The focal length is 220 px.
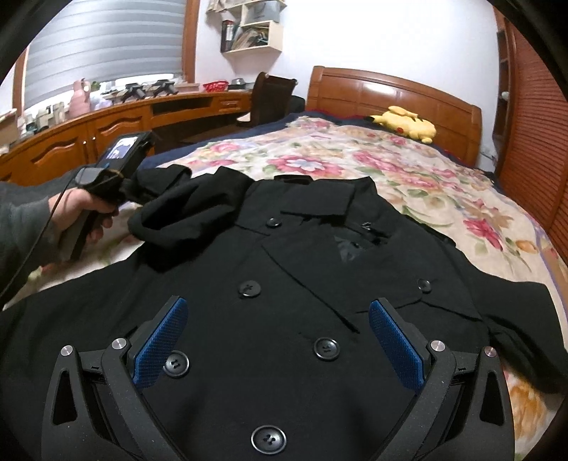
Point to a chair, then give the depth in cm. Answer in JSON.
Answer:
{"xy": [272, 99], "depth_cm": 119.6}

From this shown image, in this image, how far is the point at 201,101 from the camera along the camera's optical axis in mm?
1252

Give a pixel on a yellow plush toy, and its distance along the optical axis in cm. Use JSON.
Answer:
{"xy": [405, 122], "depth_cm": 115.1}

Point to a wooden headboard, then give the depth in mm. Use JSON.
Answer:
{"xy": [391, 89], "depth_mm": 1254}

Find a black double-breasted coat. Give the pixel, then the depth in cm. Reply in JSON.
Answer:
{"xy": [284, 277], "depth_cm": 24.1}

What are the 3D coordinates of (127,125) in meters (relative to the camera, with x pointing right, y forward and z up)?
(-0.796, 0.846, 0.580)

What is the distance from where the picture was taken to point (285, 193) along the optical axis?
0.38 meters

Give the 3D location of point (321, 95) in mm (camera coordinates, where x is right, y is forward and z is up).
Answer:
(362, 1527, 1158)

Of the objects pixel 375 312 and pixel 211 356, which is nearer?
pixel 375 312

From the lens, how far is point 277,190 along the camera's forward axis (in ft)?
1.27

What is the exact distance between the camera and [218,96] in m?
1.33

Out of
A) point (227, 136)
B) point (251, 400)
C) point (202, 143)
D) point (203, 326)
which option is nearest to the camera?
point (251, 400)

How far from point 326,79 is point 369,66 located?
400mm

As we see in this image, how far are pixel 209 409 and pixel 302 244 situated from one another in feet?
0.72

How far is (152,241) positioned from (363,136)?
1293mm

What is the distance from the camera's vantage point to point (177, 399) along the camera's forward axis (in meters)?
0.12

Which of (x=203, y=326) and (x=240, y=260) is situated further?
(x=240, y=260)

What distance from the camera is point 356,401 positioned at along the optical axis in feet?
0.40

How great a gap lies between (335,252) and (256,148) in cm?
61.2

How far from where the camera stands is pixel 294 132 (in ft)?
3.53

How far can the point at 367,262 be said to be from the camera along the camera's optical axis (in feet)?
0.87

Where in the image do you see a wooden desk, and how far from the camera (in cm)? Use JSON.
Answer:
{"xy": [117, 121], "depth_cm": 78.4}
